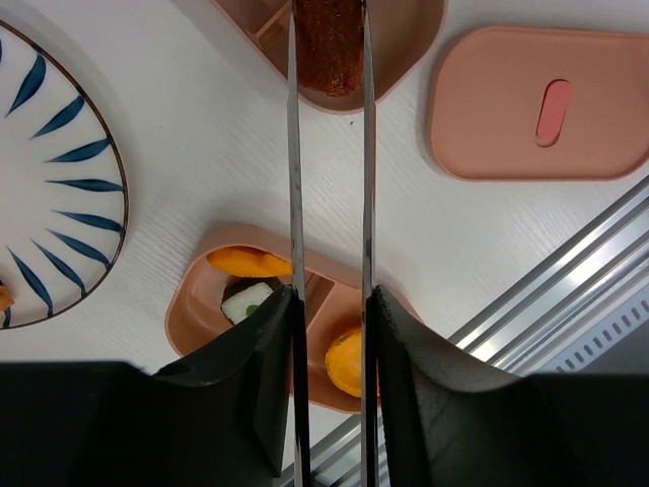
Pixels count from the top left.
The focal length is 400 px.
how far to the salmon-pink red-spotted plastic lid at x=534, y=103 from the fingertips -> The gap is 22.6 cm.
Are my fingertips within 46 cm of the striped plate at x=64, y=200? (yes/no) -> yes
